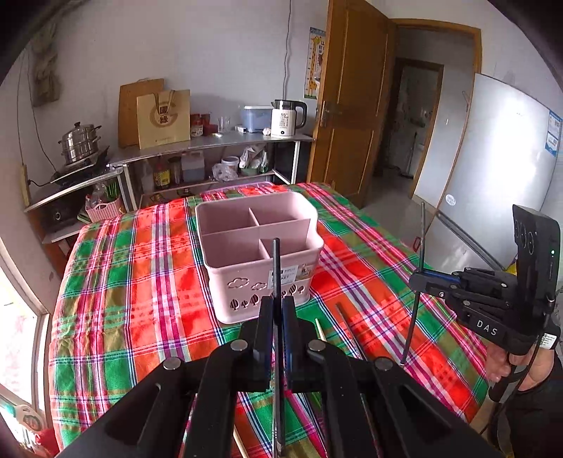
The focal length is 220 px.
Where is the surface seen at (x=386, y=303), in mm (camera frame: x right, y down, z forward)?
(185, 98, 331)

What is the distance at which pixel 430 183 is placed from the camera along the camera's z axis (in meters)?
2.233

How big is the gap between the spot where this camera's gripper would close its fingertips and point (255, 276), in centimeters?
12.3

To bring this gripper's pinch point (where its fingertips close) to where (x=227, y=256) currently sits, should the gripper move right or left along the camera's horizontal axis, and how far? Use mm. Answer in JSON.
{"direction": "left", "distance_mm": 65}

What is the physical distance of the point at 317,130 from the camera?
123.3 cm

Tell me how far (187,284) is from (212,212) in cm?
13.5

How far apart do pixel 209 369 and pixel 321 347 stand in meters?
0.043

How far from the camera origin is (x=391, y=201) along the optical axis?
236.5 centimetres

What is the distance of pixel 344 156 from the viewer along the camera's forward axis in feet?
4.926

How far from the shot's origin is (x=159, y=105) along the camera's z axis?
855mm

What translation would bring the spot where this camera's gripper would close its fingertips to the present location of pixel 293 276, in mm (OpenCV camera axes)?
(19, 4, 148)

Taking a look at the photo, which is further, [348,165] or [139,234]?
[348,165]

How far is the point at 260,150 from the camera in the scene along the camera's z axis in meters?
1.445

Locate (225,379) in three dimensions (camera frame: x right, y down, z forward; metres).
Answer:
(-0.017, 0.043, 0.058)

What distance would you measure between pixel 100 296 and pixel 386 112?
2127 mm

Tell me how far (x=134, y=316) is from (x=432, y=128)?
10.336 feet

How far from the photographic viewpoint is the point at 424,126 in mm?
2693

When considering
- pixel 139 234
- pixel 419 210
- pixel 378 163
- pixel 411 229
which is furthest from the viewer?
pixel 378 163

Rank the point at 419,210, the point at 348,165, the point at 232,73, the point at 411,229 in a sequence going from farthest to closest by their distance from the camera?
the point at 419,210
the point at 411,229
the point at 348,165
the point at 232,73

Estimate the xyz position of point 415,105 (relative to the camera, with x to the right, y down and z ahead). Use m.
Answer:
(2.284, -2.357, 2.504)

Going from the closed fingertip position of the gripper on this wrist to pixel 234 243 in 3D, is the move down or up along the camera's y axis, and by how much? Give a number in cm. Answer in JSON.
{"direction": "up", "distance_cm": 3.9}

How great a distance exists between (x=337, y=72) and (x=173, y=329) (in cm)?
151.7

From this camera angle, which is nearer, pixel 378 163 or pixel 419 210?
pixel 419 210

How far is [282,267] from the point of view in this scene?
259 millimetres

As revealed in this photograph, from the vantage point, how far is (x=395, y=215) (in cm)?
212.0

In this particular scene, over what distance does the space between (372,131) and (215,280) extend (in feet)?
5.975

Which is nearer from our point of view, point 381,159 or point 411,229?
point 411,229
